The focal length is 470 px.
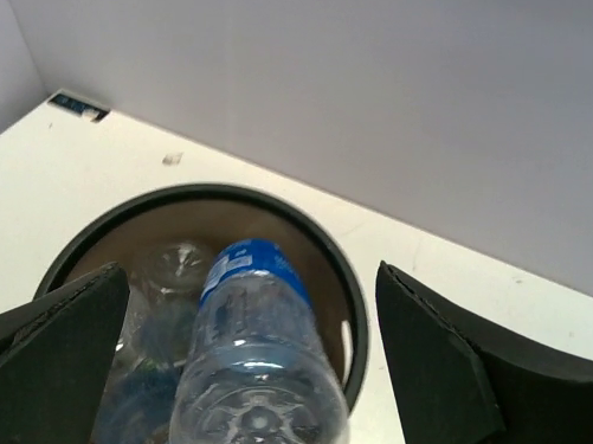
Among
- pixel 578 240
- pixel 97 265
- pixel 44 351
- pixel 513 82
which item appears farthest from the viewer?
pixel 578 240

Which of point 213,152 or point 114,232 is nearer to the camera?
point 114,232

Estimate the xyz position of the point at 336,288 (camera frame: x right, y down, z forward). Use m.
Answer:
(0.025, 0.042, 0.293)

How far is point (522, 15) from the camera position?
420 millimetres

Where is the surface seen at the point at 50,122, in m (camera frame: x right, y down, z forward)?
(-0.397, -0.161, 0.723)

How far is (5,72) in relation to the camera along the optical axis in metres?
0.710

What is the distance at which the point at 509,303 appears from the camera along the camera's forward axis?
58.1cm

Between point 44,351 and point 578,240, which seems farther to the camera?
point 578,240

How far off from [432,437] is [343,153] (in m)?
0.531

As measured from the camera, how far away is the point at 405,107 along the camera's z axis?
20.81 inches

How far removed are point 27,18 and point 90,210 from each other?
13.16 inches

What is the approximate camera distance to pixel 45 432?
93 millimetres

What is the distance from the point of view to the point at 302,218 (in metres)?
0.308

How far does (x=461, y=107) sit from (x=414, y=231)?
194mm

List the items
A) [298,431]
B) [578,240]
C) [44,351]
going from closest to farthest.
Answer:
[44,351] < [298,431] < [578,240]

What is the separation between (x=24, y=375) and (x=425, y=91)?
19.44 inches

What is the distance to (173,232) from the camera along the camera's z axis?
1.033 ft

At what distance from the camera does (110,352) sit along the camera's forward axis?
131mm

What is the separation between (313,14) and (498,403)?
0.495 m

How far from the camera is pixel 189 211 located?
31.7 cm

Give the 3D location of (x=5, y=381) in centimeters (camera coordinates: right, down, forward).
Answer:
(-5.1, 2.8, 7.8)

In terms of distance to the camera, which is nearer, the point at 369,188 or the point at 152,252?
the point at 152,252

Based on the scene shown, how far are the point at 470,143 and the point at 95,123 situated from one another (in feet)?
1.839
